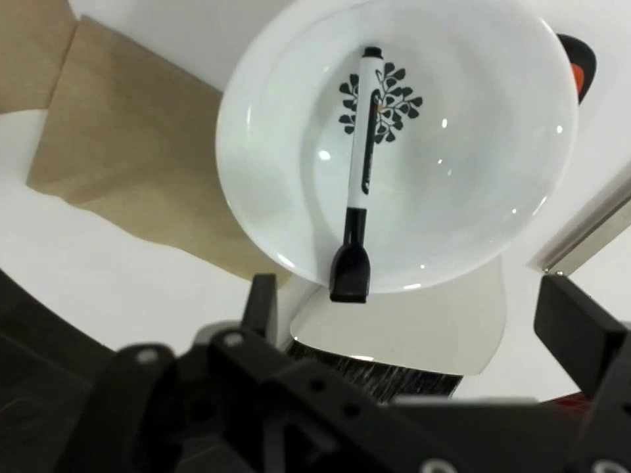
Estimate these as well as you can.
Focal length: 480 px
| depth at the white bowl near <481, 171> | 23 cm |
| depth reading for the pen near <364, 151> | 19 cm |
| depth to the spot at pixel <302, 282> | 31 cm |
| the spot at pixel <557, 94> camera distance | 20 cm |
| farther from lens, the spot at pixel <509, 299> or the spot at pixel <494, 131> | The spot at pixel <509, 299> |
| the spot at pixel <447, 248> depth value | 22 cm |
